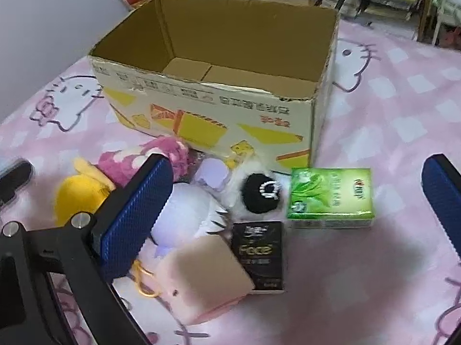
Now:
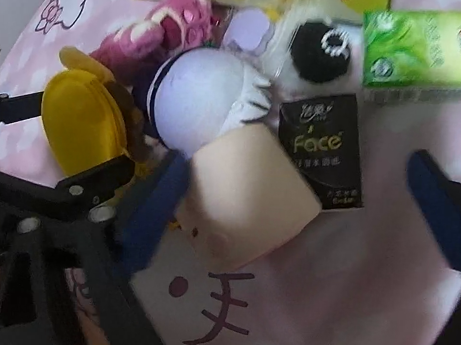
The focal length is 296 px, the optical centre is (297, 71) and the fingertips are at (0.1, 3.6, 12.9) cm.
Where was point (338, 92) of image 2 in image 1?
[270, 219]
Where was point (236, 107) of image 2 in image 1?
[204, 224]
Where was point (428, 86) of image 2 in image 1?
[329, 219]
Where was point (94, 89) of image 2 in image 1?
[101, 194]
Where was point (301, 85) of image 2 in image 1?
[246, 213]
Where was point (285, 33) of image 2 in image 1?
[237, 180]
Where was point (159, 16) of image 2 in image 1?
[151, 153]
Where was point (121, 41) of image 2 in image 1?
[122, 164]
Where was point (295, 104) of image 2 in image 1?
[242, 225]
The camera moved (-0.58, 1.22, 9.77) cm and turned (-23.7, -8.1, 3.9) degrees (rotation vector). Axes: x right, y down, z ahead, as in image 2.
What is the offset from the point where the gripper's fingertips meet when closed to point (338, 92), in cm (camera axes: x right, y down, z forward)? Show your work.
Same point in image 1: (270, 219)
Lens distortion: too large to triangulate
Depth: about 18.3 cm
Right of the camera = (x - centre x) * depth / focal length = (338 - 297) * 18.3 / 296 = 2.5 cm
Down from the camera = (y - centre y) * depth / focal length = (92 - 71) * 18.3 / 296 = 1.3 cm
From the fingertips = (right, down, depth) - fingertips = (2.5, 1.3, 18.3) - (0.1, 3.6, 12.9) = (2.4, -2.3, 5.4) cm
Would the fingertips close on that exact spot? no
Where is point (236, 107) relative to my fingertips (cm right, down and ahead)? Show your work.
Same point in image 1: (204, 224)
Lens distortion: too large to triangulate
Depth: about 14.5 cm
Right of the camera = (x - centre x) * depth / focal length = (236 - 297) * 14.5 / 296 = -3.0 cm
Down from the camera = (y - centre y) * depth / focal length = (107 - 71) * 14.5 / 296 = 1.8 cm
From the fingertips = (right, down, depth) - fingertips = (-3.0, 1.8, 14.5) - (0.1, 3.6, 12.9) = (-3.1, -1.8, 1.6) cm
Would the fingertips close on that exact spot? no
